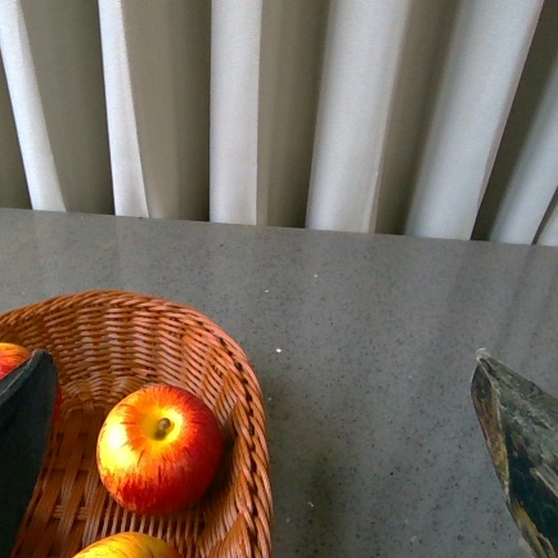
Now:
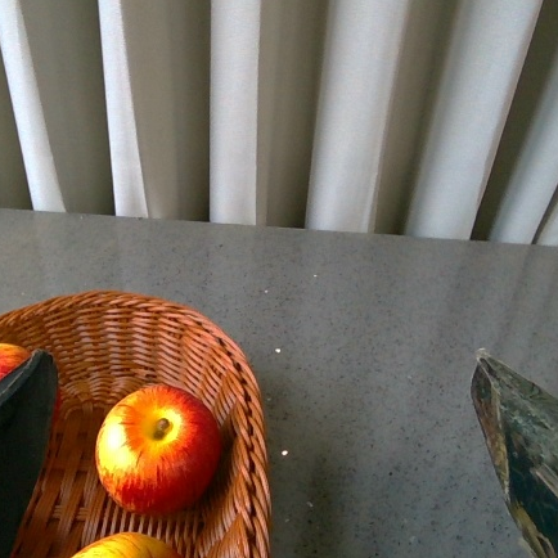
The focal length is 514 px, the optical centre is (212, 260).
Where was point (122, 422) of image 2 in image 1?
[123, 421]
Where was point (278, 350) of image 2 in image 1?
[279, 350]
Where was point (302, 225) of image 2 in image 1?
[303, 225]
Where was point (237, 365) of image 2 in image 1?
[238, 365]
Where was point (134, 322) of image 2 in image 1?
[135, 321]
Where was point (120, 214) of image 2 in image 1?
[120, 213]
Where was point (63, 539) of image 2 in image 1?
[64, 539]
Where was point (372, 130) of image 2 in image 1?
[372, 130]
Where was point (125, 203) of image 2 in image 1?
[125, 203]
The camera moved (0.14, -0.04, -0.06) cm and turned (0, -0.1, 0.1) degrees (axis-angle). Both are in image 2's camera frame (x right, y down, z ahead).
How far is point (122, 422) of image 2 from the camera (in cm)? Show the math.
Same point in image 1: (123, 421)
Lens distortion: small
With the camera's turn undone = (123, 421) rotated by (0, 0.1, -0.1) degrees = (124, 421)
Parallax in x = 124 - 122 = 2 px, too small to triangulate
Depth ~ 29.1 cm
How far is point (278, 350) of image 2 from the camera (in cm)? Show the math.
Same point in image 1: (279, 350)
Lens distortion: small
With the camera's turn undone = (279, 350) rotated by (0, 0.1, -0.1) degrees = (280, 350)
Parallax in x = 280 - 278 = 2 px, too small to triangulate
Depth ~ 46.9 cm
